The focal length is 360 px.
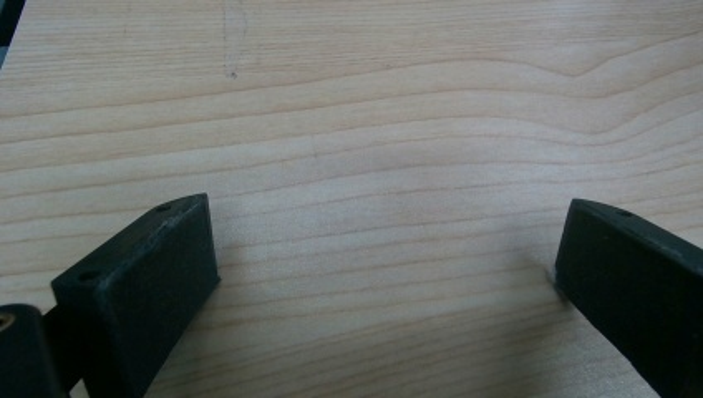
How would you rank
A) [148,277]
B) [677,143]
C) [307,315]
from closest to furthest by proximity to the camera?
[148,277]
[307,315]
[677,143]

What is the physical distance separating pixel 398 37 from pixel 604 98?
7.5 centimetres

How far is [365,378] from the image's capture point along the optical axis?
3.39 inches

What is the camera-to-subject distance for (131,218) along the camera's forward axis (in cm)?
10.3

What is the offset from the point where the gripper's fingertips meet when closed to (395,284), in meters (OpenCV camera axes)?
(0.002, 0.015, -0.018)

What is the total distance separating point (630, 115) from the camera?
12.1 centimetres

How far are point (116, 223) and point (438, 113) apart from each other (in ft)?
0.341

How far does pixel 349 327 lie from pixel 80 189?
0.089m

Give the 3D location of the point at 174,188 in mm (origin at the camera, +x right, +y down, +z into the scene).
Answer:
(-53, -3, 107)

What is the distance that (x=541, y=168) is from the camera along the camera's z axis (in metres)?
0.112

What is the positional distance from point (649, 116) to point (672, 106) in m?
0.010

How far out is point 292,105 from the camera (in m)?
0.121

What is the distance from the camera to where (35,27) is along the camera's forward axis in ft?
0.441

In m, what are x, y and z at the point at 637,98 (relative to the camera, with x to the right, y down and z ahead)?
(0.099, -0.035, 0.124)

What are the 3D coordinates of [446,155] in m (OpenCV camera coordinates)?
(0.030, -0.014, 0.114)

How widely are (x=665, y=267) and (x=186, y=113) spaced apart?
0.129m

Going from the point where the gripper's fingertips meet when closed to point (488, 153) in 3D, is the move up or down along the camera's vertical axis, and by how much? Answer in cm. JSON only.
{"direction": "up", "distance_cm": 2.2}

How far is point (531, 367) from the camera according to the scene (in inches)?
3.45

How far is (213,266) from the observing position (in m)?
0.087

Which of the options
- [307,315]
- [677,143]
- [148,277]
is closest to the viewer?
[148,277]

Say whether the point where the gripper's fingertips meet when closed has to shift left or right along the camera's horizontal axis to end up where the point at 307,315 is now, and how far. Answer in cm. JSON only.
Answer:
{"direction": "left", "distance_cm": 2.1}

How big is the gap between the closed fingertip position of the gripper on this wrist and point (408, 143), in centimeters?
2.7

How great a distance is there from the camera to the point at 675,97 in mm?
125

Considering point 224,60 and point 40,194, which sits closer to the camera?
point 40,194

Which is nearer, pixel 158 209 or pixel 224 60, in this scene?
pixel 158 209

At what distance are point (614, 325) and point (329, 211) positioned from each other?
0.072 m

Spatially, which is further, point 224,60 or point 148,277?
point 224,60
